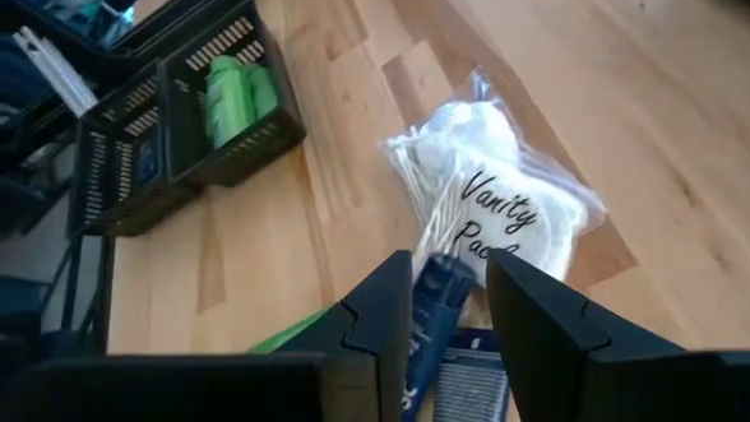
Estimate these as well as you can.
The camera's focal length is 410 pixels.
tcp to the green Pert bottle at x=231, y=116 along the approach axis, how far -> 9.2 inches
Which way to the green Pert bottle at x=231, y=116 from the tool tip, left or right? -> left
